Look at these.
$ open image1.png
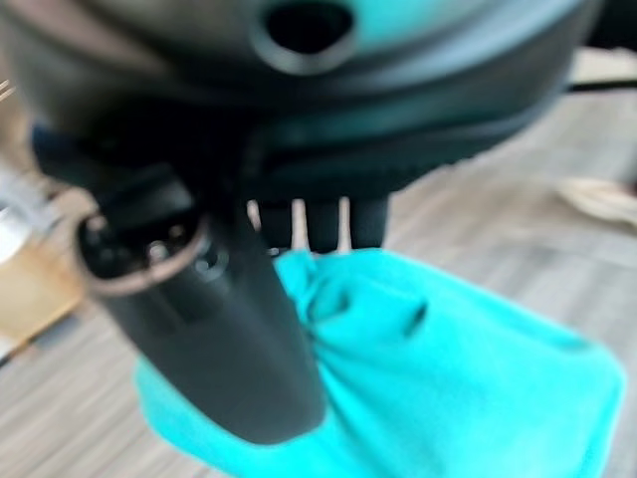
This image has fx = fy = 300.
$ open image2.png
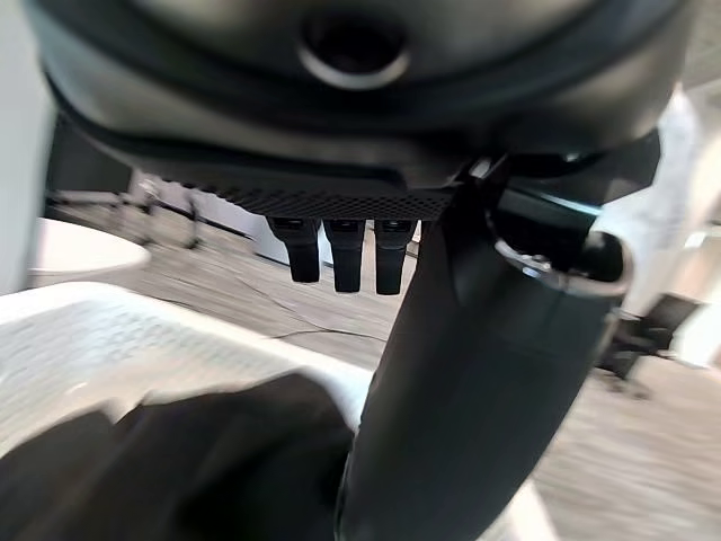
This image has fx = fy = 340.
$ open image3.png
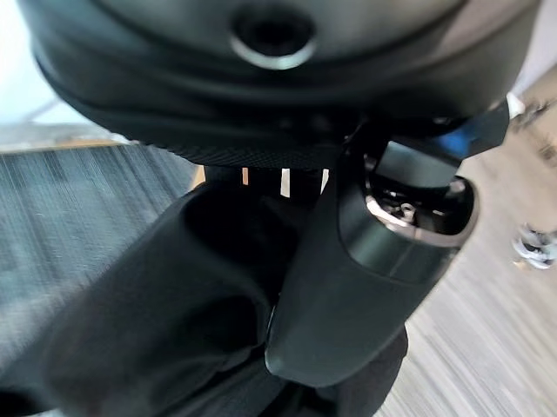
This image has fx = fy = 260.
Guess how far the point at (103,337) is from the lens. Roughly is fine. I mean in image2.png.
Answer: 26 cm
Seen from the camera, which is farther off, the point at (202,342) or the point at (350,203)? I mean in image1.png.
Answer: The point at (350,203)
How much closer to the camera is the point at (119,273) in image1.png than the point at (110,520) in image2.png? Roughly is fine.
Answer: 12 cm
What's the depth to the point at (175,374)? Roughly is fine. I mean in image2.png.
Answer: 28 cm
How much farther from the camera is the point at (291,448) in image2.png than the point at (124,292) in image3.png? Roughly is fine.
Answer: 3 cm
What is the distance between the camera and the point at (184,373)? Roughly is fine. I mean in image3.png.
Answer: 9 cm
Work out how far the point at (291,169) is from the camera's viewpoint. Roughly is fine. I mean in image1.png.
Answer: 6 cm
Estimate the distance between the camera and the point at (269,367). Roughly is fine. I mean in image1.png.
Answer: 8 cm
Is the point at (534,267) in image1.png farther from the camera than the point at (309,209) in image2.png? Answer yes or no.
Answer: Yes
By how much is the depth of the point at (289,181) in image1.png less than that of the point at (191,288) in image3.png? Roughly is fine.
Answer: 2 cm
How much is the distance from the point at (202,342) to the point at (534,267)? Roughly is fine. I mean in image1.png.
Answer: 81 cm
